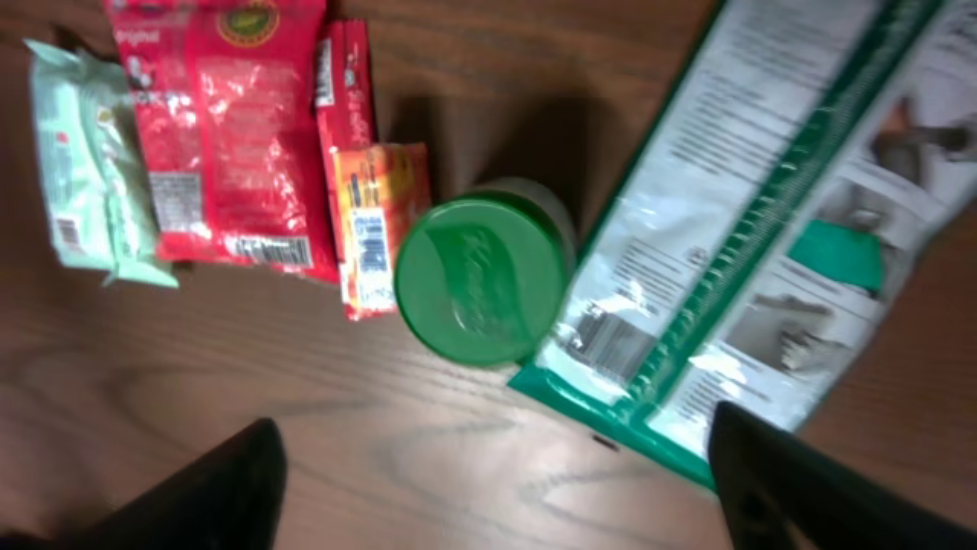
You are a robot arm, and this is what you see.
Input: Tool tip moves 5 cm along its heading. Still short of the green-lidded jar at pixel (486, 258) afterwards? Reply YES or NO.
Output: YES
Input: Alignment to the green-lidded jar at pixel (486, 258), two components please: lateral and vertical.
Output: 0.0 cm right / 0.2 cm up
